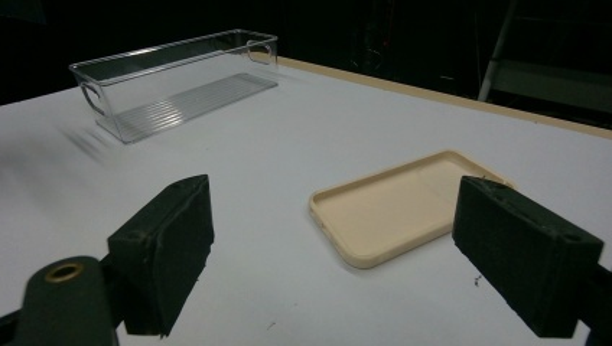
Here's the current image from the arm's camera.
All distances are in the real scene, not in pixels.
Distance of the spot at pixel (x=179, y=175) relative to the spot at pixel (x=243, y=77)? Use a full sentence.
The direct distance between the spot at pixel (x=243, y=77) and the spot at pixel (x=179, y=175) works out to 8.1 inches.
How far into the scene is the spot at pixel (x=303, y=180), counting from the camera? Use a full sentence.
Measured from the camera, the spot at pixel (x=303, y=180) is 11.6 inches away.
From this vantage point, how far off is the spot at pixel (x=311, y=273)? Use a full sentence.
The spot at pixel (x=311, y=273) has a depth from the camera of 8.3 inches.
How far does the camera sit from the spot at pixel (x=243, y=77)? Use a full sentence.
The spot at pixel (x=243, y=77) lies at roughly 17.8 inches from the camera.
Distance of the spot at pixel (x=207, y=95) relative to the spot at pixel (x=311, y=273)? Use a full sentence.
In the real scene, the spot at pixel (x=311, y=273) and the spot at pixel (x=207, y=95) are separated by 12.0 inches, point to point.
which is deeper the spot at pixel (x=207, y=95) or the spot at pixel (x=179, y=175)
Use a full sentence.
Of the spot at pixel (x=207, y=95) and the spot at pixel (x=179, y=175), the more distant from the viewpoint is the spot at pixel (x=207, y=95).
